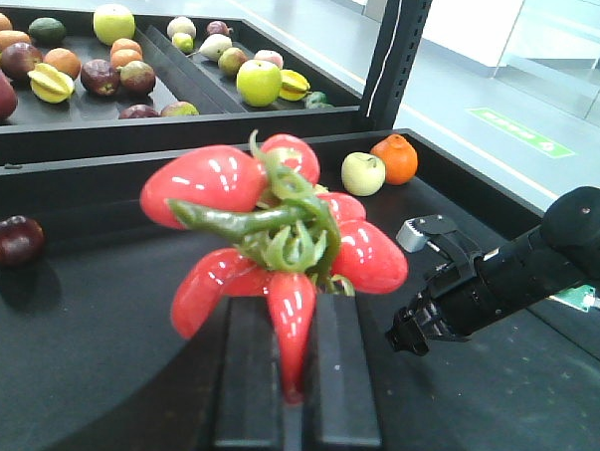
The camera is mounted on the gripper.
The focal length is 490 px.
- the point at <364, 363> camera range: 9.1 centimeters
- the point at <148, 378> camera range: 51.8 centimeters
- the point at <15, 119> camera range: 90.2 centimeters
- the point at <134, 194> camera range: 77.2 centimeters
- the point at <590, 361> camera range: 66.4 centimeters
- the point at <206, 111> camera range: 102.9 centimeters
